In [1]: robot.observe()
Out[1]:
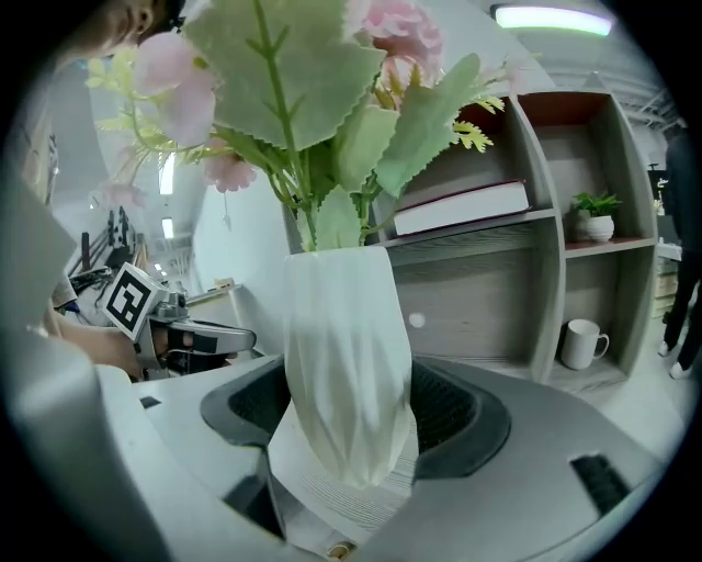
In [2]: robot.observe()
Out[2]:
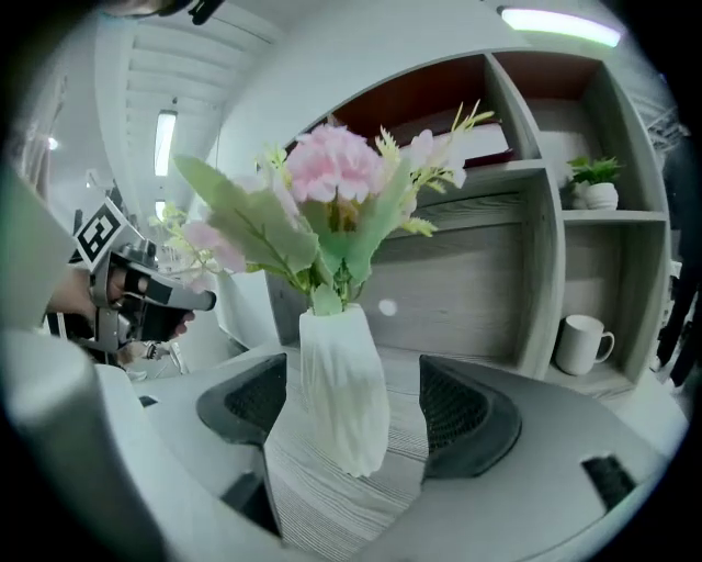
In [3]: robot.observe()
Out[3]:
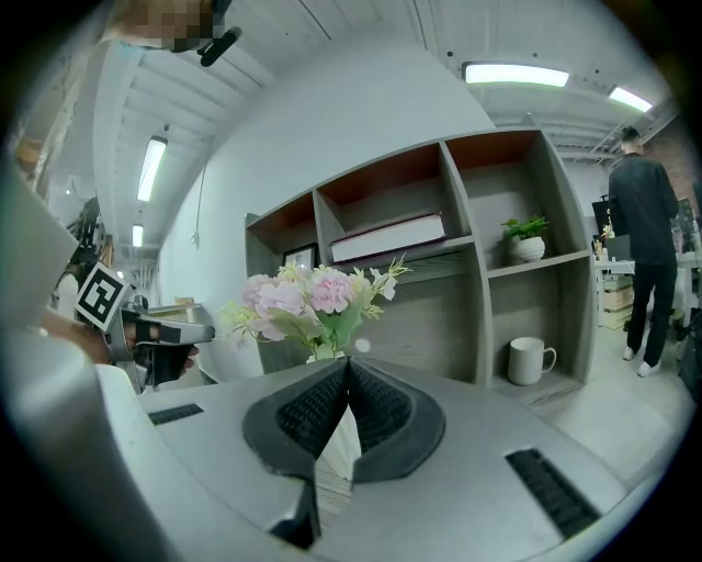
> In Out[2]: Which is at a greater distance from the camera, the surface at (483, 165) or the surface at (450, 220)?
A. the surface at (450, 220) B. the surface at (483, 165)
A. the surface at (450, 220)
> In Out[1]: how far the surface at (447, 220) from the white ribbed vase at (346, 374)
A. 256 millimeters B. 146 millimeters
A. 256 millimeters
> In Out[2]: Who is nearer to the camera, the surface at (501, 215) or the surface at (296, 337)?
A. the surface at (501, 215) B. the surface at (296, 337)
A. the surface at (501, 215)
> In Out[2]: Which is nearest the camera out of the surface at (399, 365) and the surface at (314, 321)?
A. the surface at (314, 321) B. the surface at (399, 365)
A. the surface at (314, 321)
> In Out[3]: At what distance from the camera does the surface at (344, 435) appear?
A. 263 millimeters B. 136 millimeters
A. 263 millimeters
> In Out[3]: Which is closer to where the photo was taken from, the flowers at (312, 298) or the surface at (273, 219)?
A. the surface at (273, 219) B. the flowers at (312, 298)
B. the flowers at (312, 298)
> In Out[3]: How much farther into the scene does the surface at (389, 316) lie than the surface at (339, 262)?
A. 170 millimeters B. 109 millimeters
B. 109 millimeters
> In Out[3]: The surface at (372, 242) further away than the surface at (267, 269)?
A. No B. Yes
A. No
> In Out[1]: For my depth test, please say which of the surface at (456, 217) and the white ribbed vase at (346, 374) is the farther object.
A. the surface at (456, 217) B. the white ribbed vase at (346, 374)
A. the surface at (456, 217)
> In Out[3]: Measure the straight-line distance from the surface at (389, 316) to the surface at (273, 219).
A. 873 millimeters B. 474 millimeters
B. 474 millimeters
